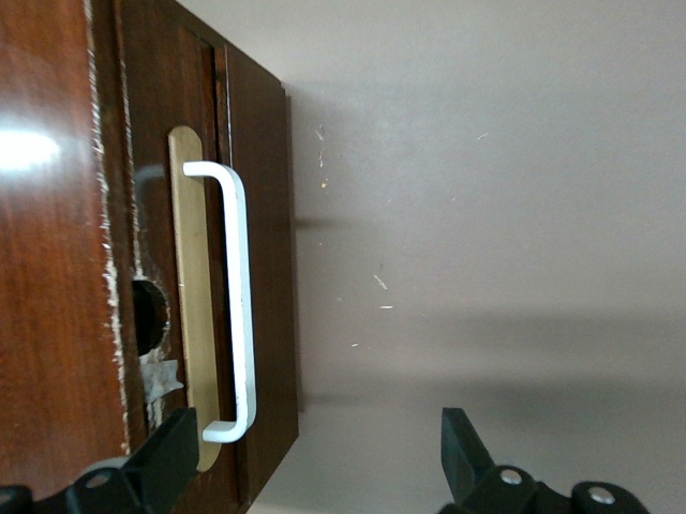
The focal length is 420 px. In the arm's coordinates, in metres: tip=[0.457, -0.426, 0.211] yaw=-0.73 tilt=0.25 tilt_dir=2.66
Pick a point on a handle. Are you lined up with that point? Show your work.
Handle: pixel (241, 301)
Spot straight below the gripper: (393, 294)
Error right in the image ≈ -0.065 m
Error up in the image ≈ 0.031 m
Image right, in the arm's axes = (cos(yaw), sin(yaw)) = (cos(-0.73), sin(-0.73)) = (0.745, -0.667)
Image up, in the arm's axes = (-sin(yaw), cos(yaw)) = (0.667, 0.745)
Move = error right * image right + error up * image up = -0.065 * (0.745, -0.667) + 0.031 * (0.667, 0.745) = (-0.028, 0.066) m
Goal = tip + move = (0.457, -0.426) + (-0.028, 0.066) = (0.429, -0.360) m
Length of the move = sqrt((-0.028)^2 + 0.066^2) = 0.072 m
Lined up (within 0.02 m)? 0.072 >= 0.02, so no
